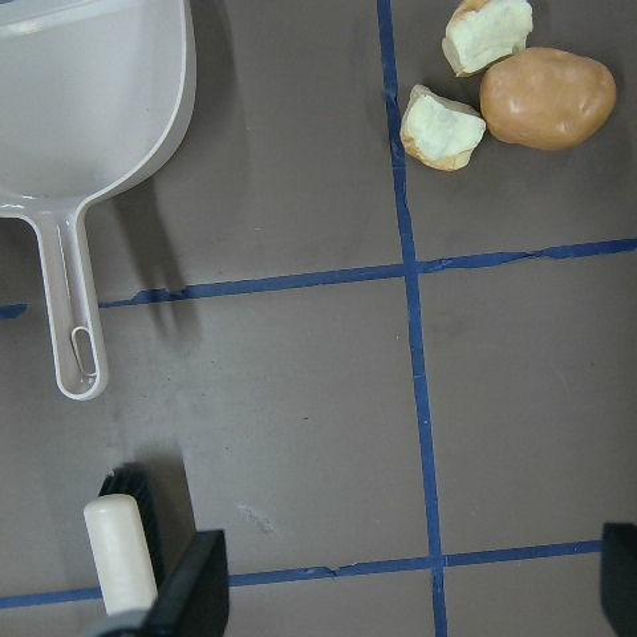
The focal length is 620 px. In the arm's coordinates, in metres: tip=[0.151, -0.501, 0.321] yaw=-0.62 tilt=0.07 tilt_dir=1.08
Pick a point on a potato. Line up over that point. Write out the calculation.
Potato: at (548, 98)
Spot straight below the gripper: (384, 373)
Error right in the image ≈ 0.116 m
Error up in the image ≈ 0.194 m
Image right, in the arm's axes = (cos(yaw), sin(yaw)) = (cos(-0.62), sin(-0.62)) = (0.814, -0.581)
Image up, in the arm's axes = (-sin(yaw), cos(yaw)) = (0.581, 0.814)
Move = error right × image right + error up × image up = 0.116 × (0.814, -0.581) + 0.194 × (0.581, 0.814) = (0.207, 0.091) m
New position = tip + move = (0.151, -0.501) + (0.207, 0.091) = (0.358, -0.410) m
Distance to move = √(0.207² + 0.091²) = 0.226 m
Already lined up (within 0.02 m)? 0.226 ≥ 0.02, so no
